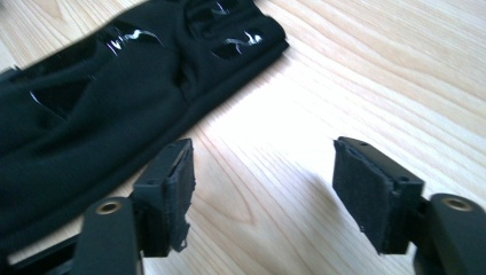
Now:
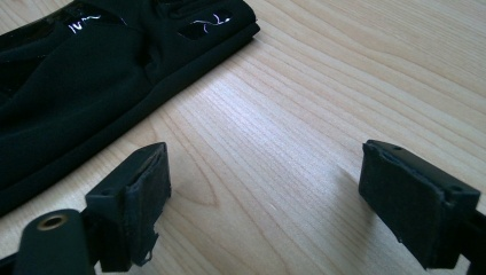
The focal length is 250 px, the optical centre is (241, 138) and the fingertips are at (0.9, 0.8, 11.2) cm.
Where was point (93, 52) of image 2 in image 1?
[134, 73]
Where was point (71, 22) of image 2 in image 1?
[111, 42]
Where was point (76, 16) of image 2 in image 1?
[115, 36]
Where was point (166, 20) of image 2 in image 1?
[200, 39]
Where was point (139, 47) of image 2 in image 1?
[175, 67]
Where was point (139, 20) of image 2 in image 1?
[174, 39]
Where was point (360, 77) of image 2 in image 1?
[388, 95]
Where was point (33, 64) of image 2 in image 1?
[81, 86]
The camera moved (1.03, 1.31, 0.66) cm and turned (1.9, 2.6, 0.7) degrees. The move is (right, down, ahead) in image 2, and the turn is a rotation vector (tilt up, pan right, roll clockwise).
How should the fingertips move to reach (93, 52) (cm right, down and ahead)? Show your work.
In image 1: (134, 73)
Lens distortion: small
Without the rotation = (134, 73) rotated by (-1.9, -2.6, -0.7) degrees = (120, 82)
Disparity in y = 82 - 52 = 30 px
Pixels from centre = 82 - 138 = -56 px
Depth = (focal length * move down - pixels from centre * move ahead) / disparity = (250 * 1.31 - (-56) * 0.66) / 30 = (327.5 - (-36.96)) / 30 = 364.46 / 30 = 12.1 cm
Right of the camera = (x - centre x) * depth / focal length = (93 - 241) * 12.1 / 250 = -7.2 cm
Down from the camera = (y - centre y) * depth / focal length = (52 - 138) * 12.1 / 250 = -4.2 cm
From the fingertips = (right, down, depth) - fingertips = (-7.2, -4.2, 12.1) - (0.9, 0.8, 11.2) = (-8.1, -5.0, 0.9) cm
Is that point where the fingertips would close? no
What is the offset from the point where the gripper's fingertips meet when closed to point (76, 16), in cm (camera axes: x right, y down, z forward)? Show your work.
In image 1: (115, 36)
Lens distortion: small
Without the rotation = (115, 36) rotated by (-1.9, -2.6, -0.7) degrees = (101, 45)
Disparity in y = 45 - 16 = 29 px
Pixels from centre = 45 - 138 = -93 px
Depth = (focal length * move down - pixels from centre * move ahead) / disparity = (250 * 1.31 - (-93) * 0.66) / 29 = (327.5 - (-61.38)) / 29 = 388.88 / 29 = 13.4 cm
Right of the camera ~ -9.0 cm
Down from the camera ~ -6.6 cm
From the fingertips = (right, down, depth) - fingertips = (-9.0, -6.6, 13.4) - (0.9, 0.8, 11.2) = (-9.9, -7.4, 2.2) cm
Is that point where the fingertips would close? no
